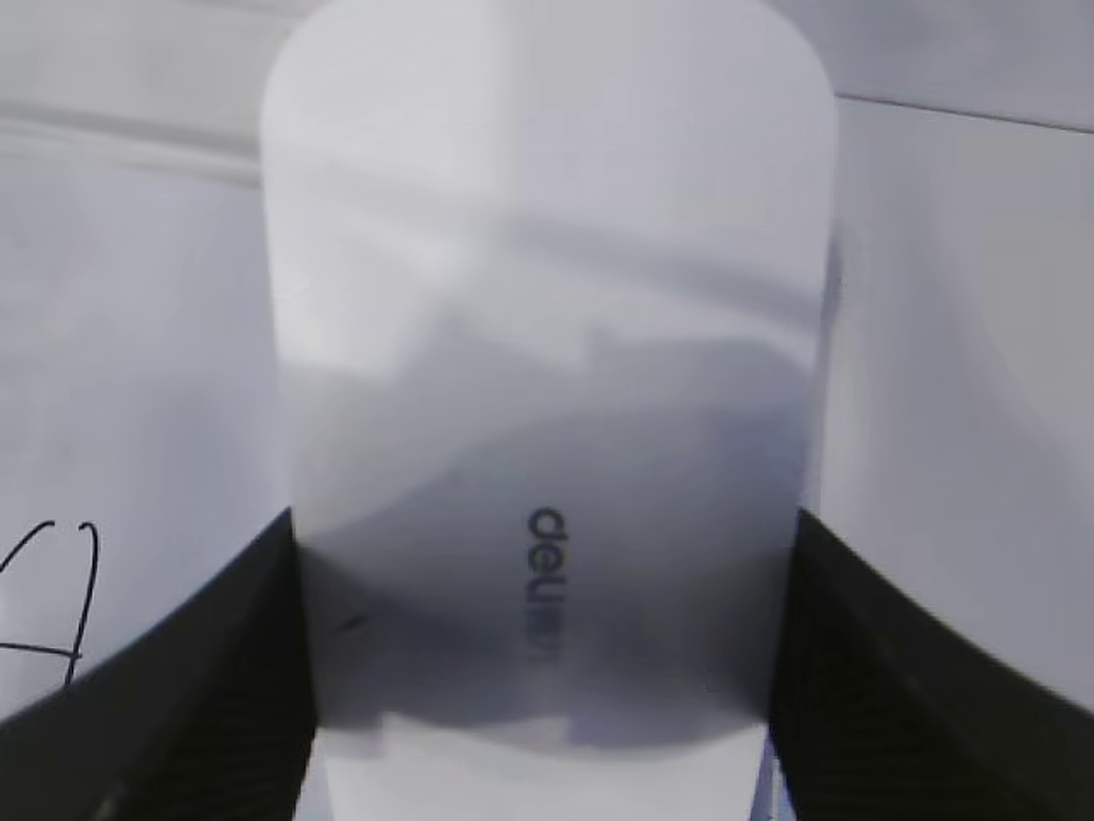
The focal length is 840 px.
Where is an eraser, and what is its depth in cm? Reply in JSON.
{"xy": [547, 342], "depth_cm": 9.3}
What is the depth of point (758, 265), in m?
0.09
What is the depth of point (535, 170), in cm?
8.8
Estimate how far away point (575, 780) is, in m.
0.12
